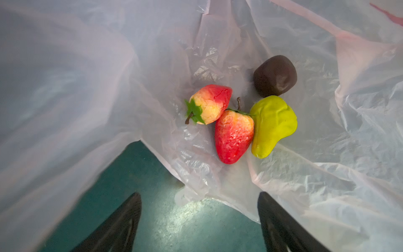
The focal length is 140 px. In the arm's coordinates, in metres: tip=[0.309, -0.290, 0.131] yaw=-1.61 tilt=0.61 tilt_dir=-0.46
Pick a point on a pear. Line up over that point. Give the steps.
Pear: at (272, 125)
Spot straight below the gripper: (176, 166)
Offset right in the picture ≈ 0.131 m
Offset up in the picture ≈ 0.056 m
Picture right, in the arm's axes = (cos(yaw), sin(yaw)) = (cos(-1.61), sin(-1.61)) = (-0.039, -0.999)
Picture up, in the arm's axes = (-sin(yaw), cos(yaw)) = (0.999, -0.039)
Move = offset right · picture right + offset up · picture up = 0.131 · (-0.039, -0.999) + 0.056 · (0.999, -0.039) = (0.051, -0.133) m
Target = tip + move = (0.309, -0.290) + (0.051, -0.133) = (0.360, -0.423) m
Length of the move = √(0.051² + (-0.133)²) = 0.142 m
Already lined up (within 0.02 m)? 0.142 ≥ 0.02, so no
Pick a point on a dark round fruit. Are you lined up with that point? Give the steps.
Dark round fruit: at (274, 75)
Spot straight below the gripper: (176, 166)
Offset right in the picture ≈ 0.146 m
Offset up in the picture ≈ 0.131 m
Picture right, in the arm's axes = (cos(yaw), sin(yaw)) = (cos(-1.61), sin(-1.61)) = (-0.039, -0.999)
Picture up, in the arm's axes = (-sin(yaw), cos(yaw)) = (0.999, -0.039)
Move = offset right · picture right + offset up · picture up = 0.146 · (-0.039, -0.999) + 0.131 · (0.999, -0.039) = (0.125, -0.151) m
Target = tip + move = (0.309, -0.290) + (0.125, -0.151) = (0.434, -0.441) m
Length of the move = √(0.125² + (-0.151)²) = 0.196 m
Lined up (within 0.02 m)? 0.196 ≥ 0.02, so no
